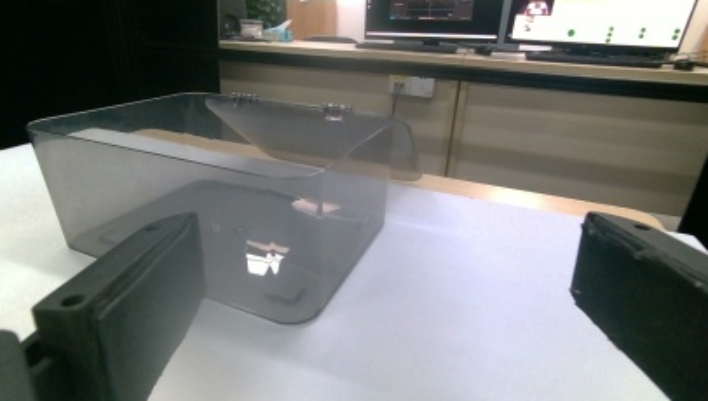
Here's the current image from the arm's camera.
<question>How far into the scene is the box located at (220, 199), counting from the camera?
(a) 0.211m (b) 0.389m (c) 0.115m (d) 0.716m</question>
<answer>(a) 0.211m</answer>
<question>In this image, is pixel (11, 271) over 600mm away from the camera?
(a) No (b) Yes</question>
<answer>(a) No</answer>
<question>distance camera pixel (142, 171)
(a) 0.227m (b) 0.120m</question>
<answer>(a) 0.227m</answer>
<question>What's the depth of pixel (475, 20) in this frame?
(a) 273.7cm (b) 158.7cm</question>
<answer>(b) 158.7cm</answer>
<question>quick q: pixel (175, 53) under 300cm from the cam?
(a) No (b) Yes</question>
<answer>(b) Yes</answer>
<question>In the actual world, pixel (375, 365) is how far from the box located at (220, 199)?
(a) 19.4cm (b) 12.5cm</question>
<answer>(b) 12.5cm</answer>
